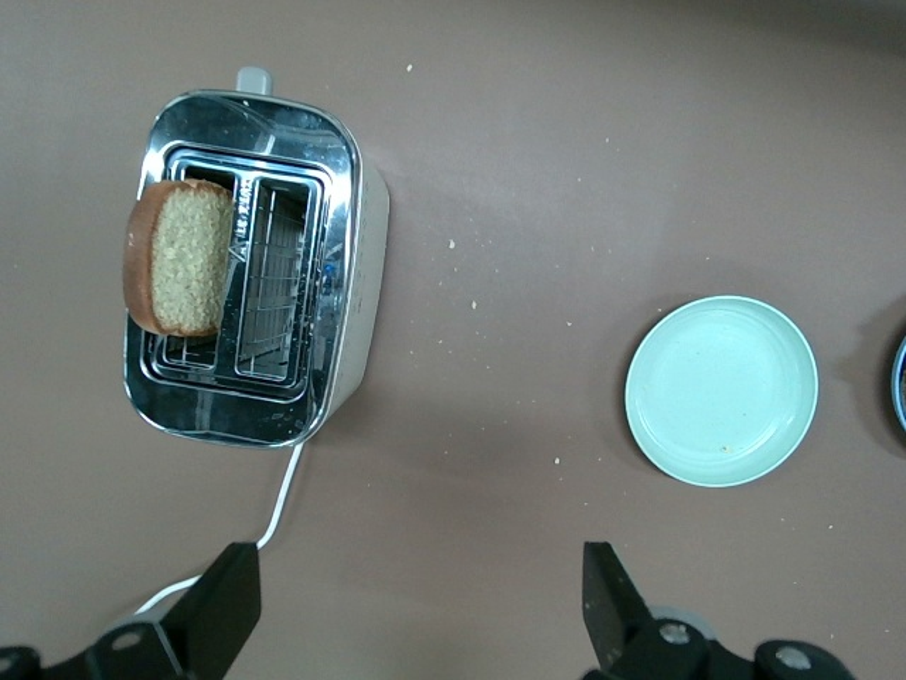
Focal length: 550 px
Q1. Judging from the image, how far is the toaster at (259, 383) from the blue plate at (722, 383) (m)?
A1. Around 0.456 m, point to point.

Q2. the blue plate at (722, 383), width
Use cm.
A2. I'd say 19.5 cm.

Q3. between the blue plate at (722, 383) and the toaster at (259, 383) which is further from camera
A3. The blue plate is further away.

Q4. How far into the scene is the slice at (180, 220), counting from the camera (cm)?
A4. Around 35.4 cm.

